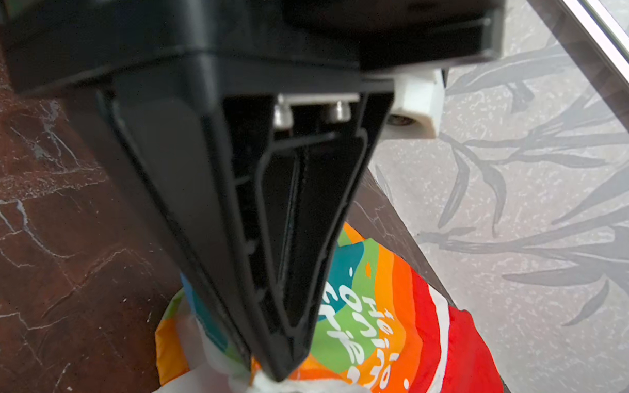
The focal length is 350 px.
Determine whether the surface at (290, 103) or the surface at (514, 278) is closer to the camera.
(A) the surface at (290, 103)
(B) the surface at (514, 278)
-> A
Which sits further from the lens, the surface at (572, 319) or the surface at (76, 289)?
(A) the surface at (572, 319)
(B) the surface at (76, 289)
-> A
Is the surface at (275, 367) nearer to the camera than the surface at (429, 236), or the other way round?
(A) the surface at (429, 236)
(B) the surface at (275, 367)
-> B
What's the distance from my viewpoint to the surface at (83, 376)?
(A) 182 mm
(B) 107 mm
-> A
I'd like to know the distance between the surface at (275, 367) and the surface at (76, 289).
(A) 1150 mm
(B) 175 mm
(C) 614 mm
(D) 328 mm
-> B
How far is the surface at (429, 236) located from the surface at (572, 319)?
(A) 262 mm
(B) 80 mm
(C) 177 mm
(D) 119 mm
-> A
